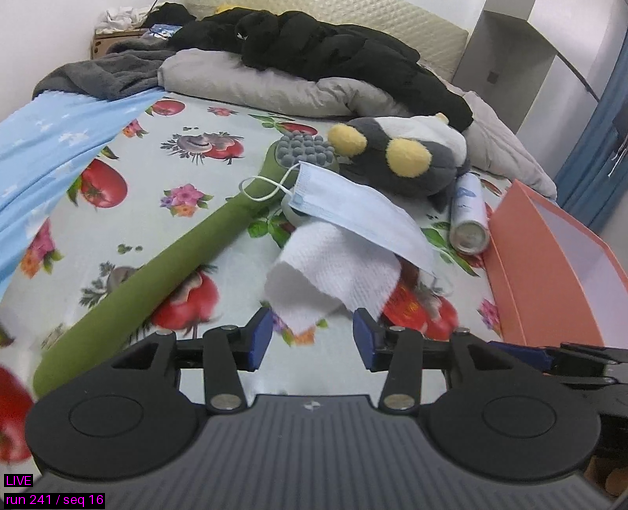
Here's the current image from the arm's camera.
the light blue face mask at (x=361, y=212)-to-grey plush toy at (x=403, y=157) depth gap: 71 mm
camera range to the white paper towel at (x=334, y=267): 250 mm
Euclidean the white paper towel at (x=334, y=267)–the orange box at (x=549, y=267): 245 mm
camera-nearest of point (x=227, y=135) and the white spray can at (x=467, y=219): the white spray can at (x=467, y=219)
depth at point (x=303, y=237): 238 mm
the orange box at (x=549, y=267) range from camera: 248 mm
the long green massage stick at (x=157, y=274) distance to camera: 208 mm
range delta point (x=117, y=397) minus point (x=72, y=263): -144 mm
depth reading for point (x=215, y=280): 250 mm
